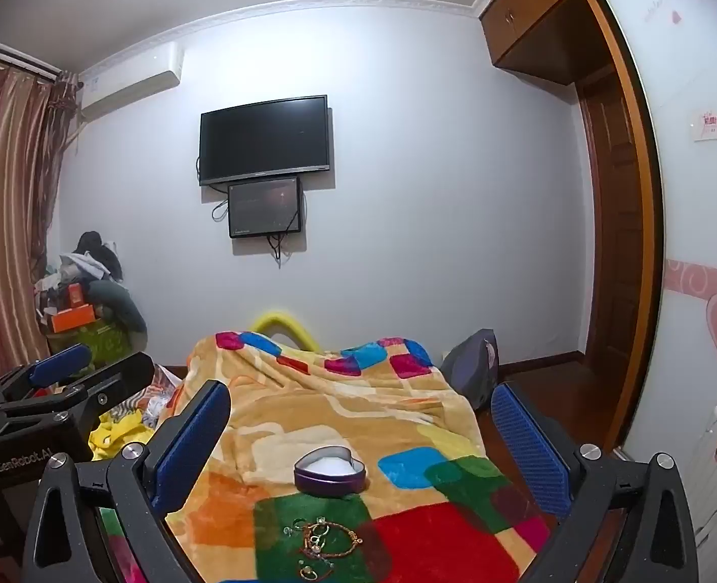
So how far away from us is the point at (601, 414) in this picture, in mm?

1229

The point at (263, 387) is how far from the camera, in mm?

788

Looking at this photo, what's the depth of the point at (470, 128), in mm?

1576

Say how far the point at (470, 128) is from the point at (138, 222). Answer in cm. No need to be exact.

208

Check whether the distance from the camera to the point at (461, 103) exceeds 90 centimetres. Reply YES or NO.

YES

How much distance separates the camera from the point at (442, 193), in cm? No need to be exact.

164

